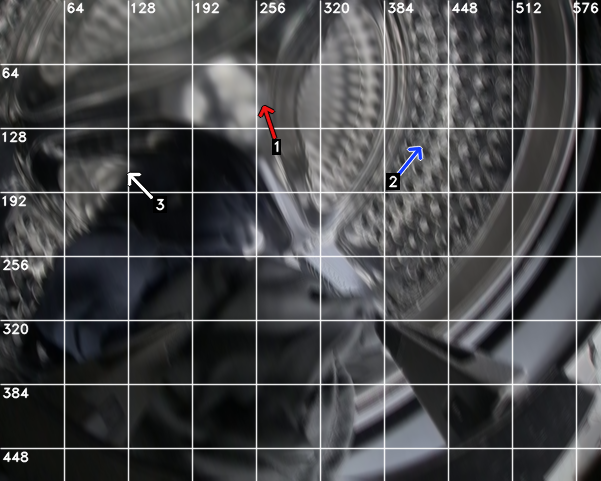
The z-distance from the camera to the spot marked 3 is 16.7 centimetres.
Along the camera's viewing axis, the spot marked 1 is 15.6 centimetres out.
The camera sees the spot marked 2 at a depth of 24.4 centimetres.
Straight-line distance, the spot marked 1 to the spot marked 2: 22.7 centimetres.
